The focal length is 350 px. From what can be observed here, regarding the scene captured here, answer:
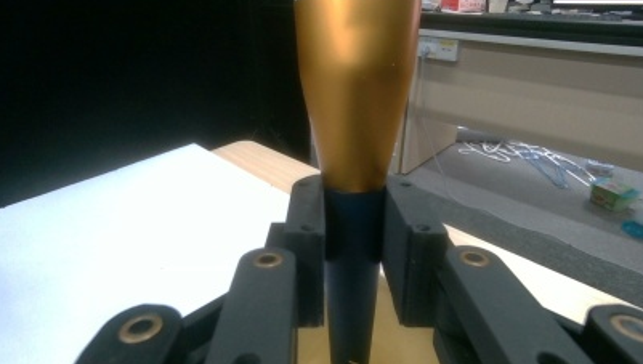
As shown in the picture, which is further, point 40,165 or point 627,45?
point 40,165

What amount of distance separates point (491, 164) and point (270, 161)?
174.5cm

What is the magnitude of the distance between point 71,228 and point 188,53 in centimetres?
87.7

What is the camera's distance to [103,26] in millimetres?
893

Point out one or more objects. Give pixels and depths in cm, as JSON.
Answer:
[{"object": "gold taper", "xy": [355, 109], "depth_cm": 7.6}]

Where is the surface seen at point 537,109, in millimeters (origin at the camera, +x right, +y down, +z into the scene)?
(809, -270, 1298)

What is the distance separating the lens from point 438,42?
4.636ft

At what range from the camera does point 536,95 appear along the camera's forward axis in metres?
1.280

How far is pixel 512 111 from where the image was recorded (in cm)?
136.0

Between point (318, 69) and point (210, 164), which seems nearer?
point (318, 69)

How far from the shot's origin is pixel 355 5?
0.223 feet

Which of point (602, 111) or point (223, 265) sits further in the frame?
point (602, 111)

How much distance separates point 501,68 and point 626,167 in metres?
0.543

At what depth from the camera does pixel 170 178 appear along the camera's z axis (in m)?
0.457

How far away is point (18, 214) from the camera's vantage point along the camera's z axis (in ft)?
1.285

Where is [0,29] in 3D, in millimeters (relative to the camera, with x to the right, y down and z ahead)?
(-688, -327, 741)

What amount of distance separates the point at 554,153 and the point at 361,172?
240.5 centimetres

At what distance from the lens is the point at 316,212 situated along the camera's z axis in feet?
0.264
